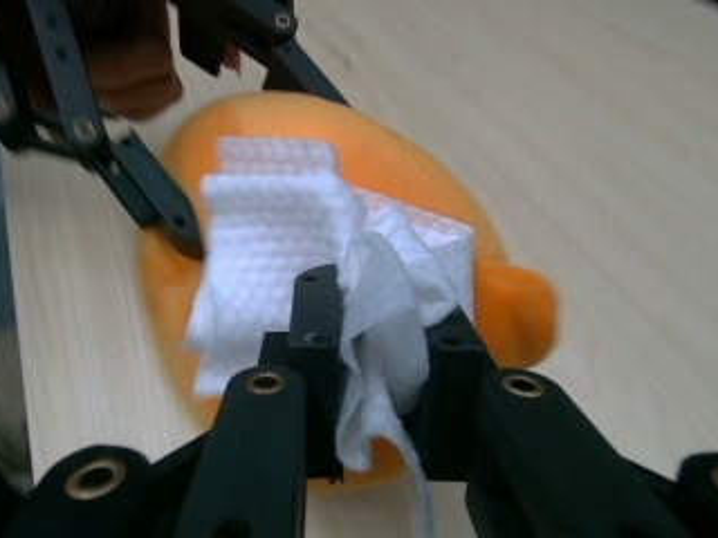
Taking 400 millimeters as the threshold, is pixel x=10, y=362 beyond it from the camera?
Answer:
No.
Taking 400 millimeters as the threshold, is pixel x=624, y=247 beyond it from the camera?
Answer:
No.
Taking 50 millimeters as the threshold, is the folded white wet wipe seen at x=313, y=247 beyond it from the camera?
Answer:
Yes.
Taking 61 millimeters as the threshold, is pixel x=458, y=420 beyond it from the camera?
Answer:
Yes.
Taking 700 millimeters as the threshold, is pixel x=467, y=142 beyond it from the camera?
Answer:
No.
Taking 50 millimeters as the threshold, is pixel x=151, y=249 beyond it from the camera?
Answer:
Yes.
